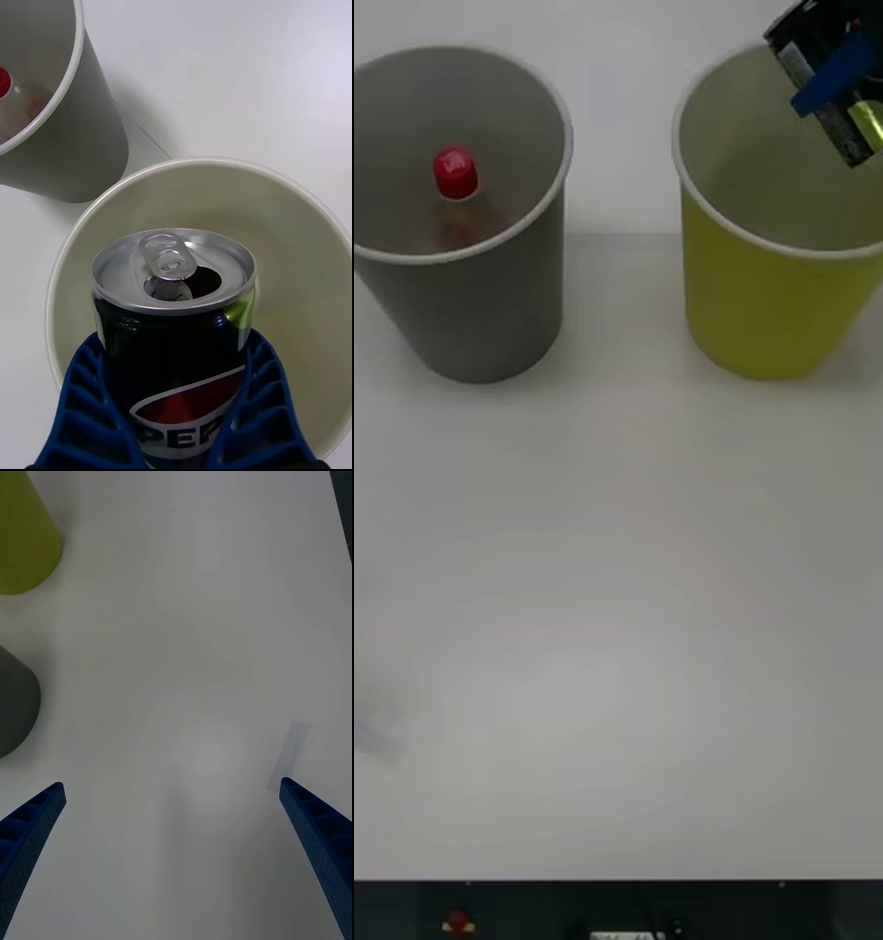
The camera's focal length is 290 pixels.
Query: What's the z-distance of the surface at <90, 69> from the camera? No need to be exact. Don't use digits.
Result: Two hundred forty-three millimetres
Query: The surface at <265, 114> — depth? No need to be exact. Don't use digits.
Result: Four hundred thirteen millimetres
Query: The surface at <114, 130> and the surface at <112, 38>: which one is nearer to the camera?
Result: The surface at <114, 130>
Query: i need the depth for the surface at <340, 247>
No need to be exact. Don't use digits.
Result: Two hundred one millimetres
